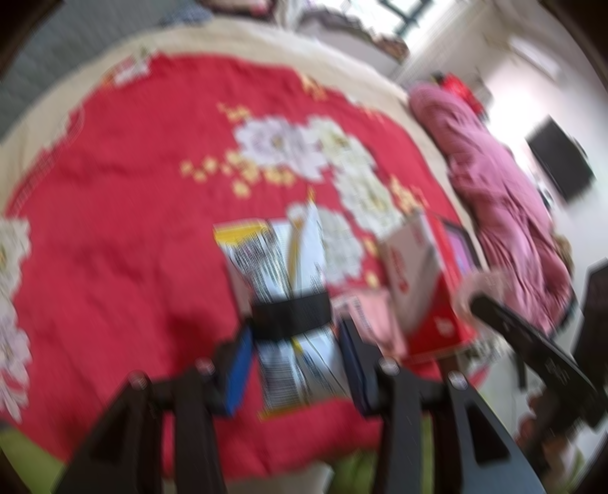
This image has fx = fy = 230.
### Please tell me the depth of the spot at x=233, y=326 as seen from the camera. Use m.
0.195 meters

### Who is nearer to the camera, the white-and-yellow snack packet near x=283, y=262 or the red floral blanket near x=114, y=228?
the white-and-yellow snack packet

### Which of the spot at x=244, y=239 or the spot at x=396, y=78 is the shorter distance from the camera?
the spot at x=244, y=239

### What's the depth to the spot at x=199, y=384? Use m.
0.064 meters

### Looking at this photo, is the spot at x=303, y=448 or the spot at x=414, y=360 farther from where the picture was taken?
the spot at x=414, y=360

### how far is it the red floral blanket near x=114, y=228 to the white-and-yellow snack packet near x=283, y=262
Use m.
0.192 meters

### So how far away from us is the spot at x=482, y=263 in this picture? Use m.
0.510 meters

